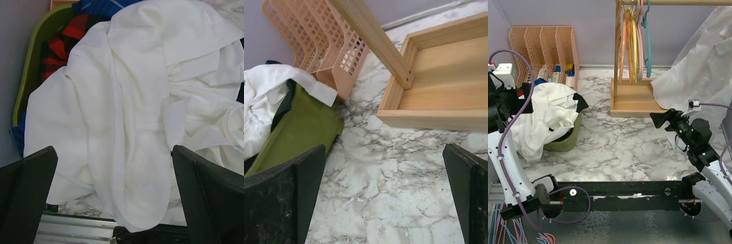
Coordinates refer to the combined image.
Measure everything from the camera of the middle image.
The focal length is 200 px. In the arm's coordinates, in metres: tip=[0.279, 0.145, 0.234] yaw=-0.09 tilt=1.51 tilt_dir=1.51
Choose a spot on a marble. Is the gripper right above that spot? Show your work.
Marble: pixel (385, 195)
Where the gripper would land: (469, 205)
Error right in the image: about -0.154 m
Error up in the image: about 0.040 m
Image right, in the arm's axes = (cos(yaw), sin(yaw)) = (cos(-0.09), sin(-0.09)) = (0.996, -0.090)
Image up, in the arm's axes = (-sin(yaw), cos(yaw)) = (0.090, 0.996)
Move = error right * image right + error up * image up = -0.154 * (0.996, -0.090) + 0.040 * (0.090, 0.996) = (-0.150, 0.054) m
New position = tip + move = (0.279, 0.145) + (-0.150, 0.054) = (0.129, 0.199) m
Length of the move = sqrt((-0.150)^2 + 0.054^2) = 0.159 m
Lined up (within 0.02 m)? 0.159 >= 0.02, so no
